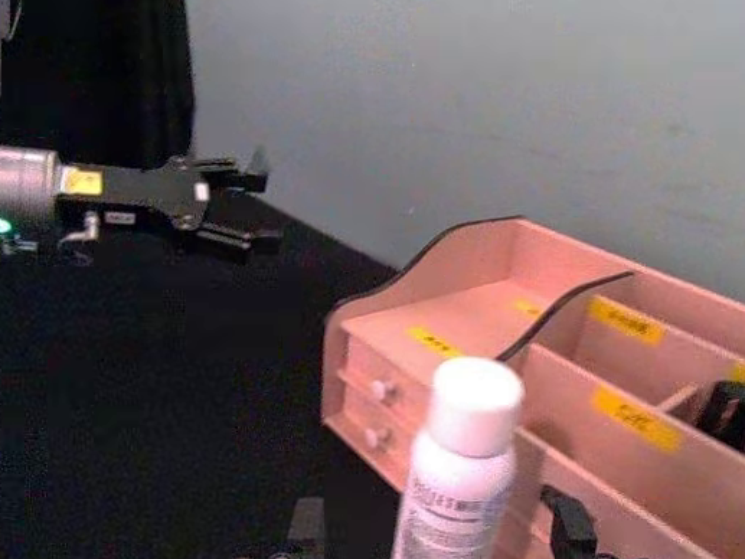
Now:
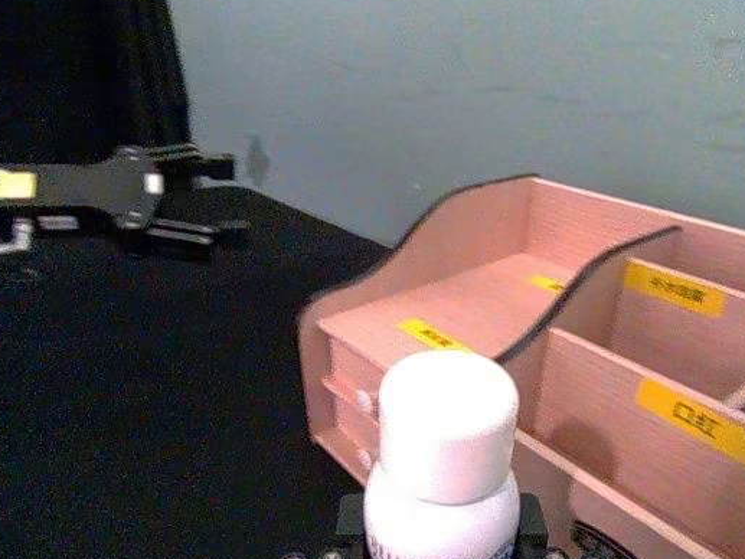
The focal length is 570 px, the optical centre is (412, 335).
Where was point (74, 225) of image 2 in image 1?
[131, 221]
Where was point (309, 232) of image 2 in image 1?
[306, 241]
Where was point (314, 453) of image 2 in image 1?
[324, 431]
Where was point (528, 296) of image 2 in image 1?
[511, 316]
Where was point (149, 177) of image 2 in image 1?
[198, 186]
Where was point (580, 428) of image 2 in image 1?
[547, 422]
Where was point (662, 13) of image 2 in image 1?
[631, 99]
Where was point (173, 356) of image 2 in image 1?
[194, 343]
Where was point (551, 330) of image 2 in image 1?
[530, 346]
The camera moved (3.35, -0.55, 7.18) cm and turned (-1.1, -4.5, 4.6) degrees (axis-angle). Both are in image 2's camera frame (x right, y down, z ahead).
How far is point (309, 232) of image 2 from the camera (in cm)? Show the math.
In image 1: (306, 241)
Lens distortion: small
With the camera's turn undone = (306, 241) rotated by (1.1, 4.5, -4.6) degrees = (344, 238)
Shift in x = 344 - 309 = 35 px
Pixels from centre = 344 - 412 = -68 px
Depth = (focal length * move right - pixels from centre * move ahead) / shift = (570 * 3.35 - (-68) * 7.18) / 35 = (1909.5 - (-488.24)) / 35 = 2397.74 / 35 = 68.5 cm
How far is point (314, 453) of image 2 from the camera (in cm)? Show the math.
In image 1: (324, 431)
Lens distortion: small
With the camera's turn undone = (324, 431) rotated by (1.1, 4.5, -4.6) degrees = (377, 424)
Shift in x = 377 - 314 = 63 px
Pixels from centre = 377 - 412 = -35 px
Depth = (focal length * move right - pixels from centre * move ahead) / shift = (570 * 3.35 - (-35) * 7.18) / 63 = (1909.5 - (-251.3)) / 63 = 2160.8 / 63 = 34.3 cm
